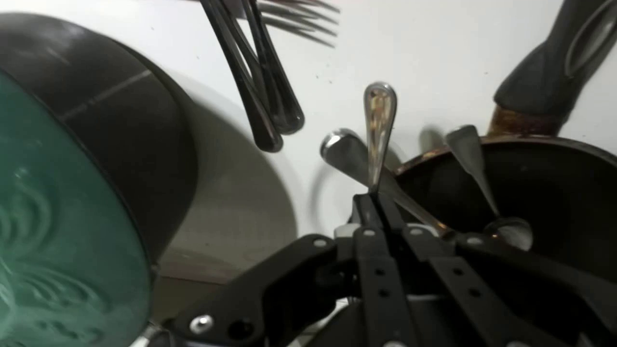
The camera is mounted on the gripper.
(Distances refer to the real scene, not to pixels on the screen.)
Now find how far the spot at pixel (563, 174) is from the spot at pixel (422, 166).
Around 9.8 cm, point to point.

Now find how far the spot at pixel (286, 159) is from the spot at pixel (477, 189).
Around 13.9 cm, point to point.

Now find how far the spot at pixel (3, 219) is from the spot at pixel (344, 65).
Around 18.7 cm, point to point.

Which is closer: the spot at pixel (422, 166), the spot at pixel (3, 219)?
The spot at pixel (3, 219), by the look of it.

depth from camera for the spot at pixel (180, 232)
Looks like 31.1 cm.

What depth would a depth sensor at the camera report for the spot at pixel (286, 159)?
Around 26.3 cm.

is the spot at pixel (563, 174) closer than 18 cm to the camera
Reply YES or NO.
NO

